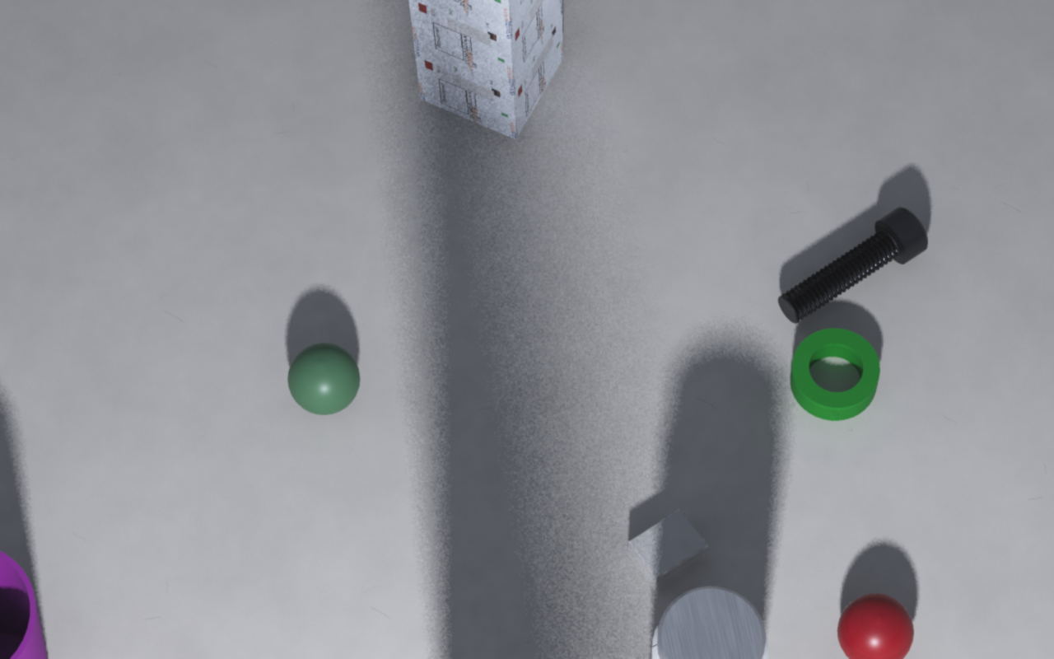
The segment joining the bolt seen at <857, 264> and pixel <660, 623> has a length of 0.32 metres.
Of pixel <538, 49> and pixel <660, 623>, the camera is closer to pixel <660, 623>.
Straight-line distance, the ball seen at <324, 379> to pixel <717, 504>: 0.24 metres.
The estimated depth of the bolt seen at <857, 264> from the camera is 1.57 metres.
